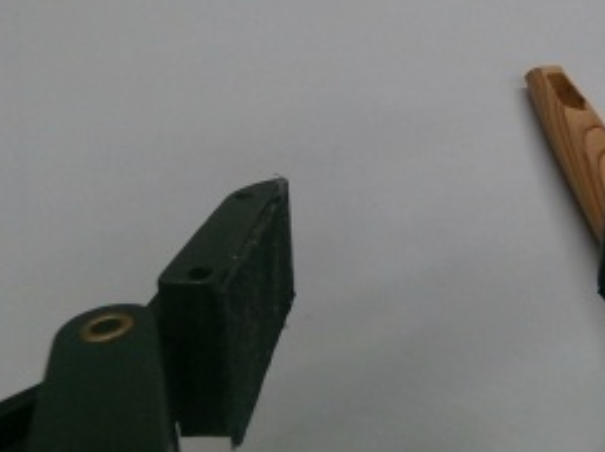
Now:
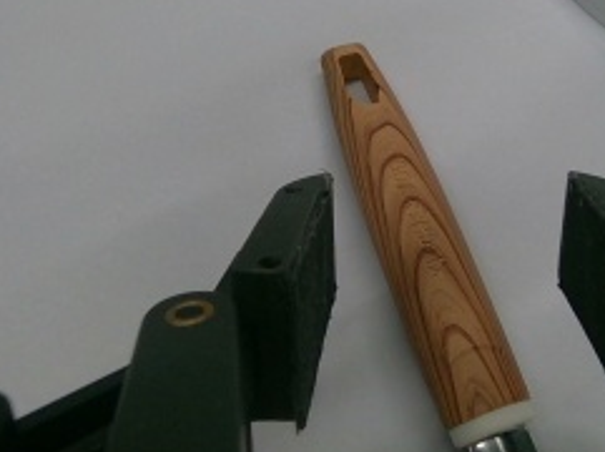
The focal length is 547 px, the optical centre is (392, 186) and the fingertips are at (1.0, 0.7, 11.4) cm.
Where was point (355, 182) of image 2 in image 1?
[568, 169]
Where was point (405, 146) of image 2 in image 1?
out of view
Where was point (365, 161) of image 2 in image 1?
[581, 152]
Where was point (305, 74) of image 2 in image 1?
[508, 87]
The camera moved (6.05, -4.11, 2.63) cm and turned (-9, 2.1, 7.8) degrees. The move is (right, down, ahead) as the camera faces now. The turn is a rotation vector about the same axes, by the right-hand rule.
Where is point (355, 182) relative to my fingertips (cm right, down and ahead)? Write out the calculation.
Match in image 1: (568, 169)
Lens distortion: small
Corrected for the turn = (568, 169) rotated by (9, -2.1, -7.8) degrees = (540, 60)
Disparity in x = 540 − 355 = 185 px
Pixels from centre = 540 − 392 = 148 px
Depth = (focal length × move right − pixels from centre × move ahead) ÷ disparity = (547 × 6.05 − 148 × 2.63) ÷ 185 = (3309.35 − 389.24) ÷ 185 = 2920.11 ÷ 185 = 15.8 cm
Right of the camera = (x − centre x) × depth ÷ focal length = (355 − 392) × 15.8 ÷ 547 = -1.1 cm
Down from the camera = (y − centre y) × depth ÷ focal length = (182 − 186) × 15.8 ÷ 547 = -0.1 cm
Offset = (right, down, depth) − fingertips = (-1.1, -0.1, 15.8) − (1.0, 0.7, 11.4) = (-2.1, -0.8, 4.4) cm
Is that point where the fingertips would close? no
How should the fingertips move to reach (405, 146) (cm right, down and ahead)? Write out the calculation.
Match in image 1: out of view, so can't triangulate
Depth by eye ≈ 15.5 cm
Right of the camera = (x − centre x) × depth ÷ focal length = (405 − 392) × 15.5 ÷ 547 = 0.4 cm
Down from the camera = (y − centre y) × depth ÷ focal length = (146 − 186) × 15.5 ÷ 547 = -1.1 cm
Offset = (right, down, depth) − fingertips = (0.4, -1.1, 15.5) − (1.0, 0.7, 11.4) = (-0.6, -1.8, 4.1) cm
Is that point where the fingertips would close? no
